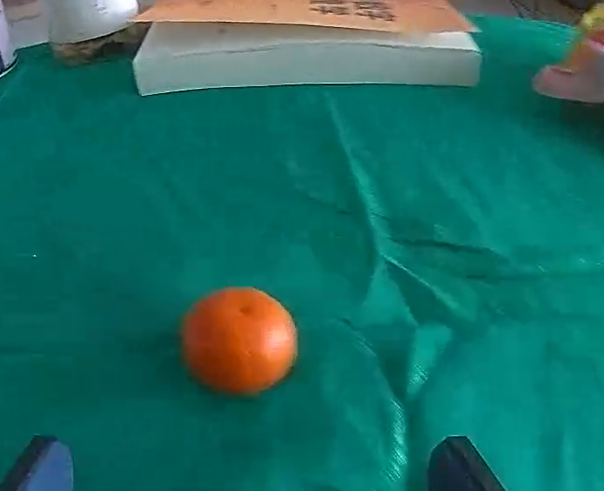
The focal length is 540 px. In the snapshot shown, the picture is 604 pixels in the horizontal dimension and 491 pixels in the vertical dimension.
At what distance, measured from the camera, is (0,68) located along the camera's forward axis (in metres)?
0.36

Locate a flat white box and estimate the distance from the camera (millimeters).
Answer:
(306, 43), 292 millimeters

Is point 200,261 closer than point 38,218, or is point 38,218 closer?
point 200,261

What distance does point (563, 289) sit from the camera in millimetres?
190

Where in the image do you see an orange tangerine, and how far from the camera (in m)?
[239, 340], 0.150 m

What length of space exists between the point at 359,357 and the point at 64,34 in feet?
1.05

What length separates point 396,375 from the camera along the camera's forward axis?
0.16 meters

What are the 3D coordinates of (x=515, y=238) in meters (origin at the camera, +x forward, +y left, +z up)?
(0.210, -0.088, 0.004)

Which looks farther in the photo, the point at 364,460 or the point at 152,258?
the point at 152,258

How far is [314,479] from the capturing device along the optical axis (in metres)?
0.14

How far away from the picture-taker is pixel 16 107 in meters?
0.32

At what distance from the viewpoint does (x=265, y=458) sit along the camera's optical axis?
0.475 ft

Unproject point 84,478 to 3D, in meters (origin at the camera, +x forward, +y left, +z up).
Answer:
(0.138, 0.064, -0.068)

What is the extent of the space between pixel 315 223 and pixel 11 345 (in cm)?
12.8

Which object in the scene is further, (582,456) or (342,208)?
(342,208)

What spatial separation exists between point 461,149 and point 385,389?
0.468 ft

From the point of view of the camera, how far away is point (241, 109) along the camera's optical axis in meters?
0.29

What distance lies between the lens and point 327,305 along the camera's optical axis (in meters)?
0.19

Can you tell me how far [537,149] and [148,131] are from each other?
20.5 centimetres
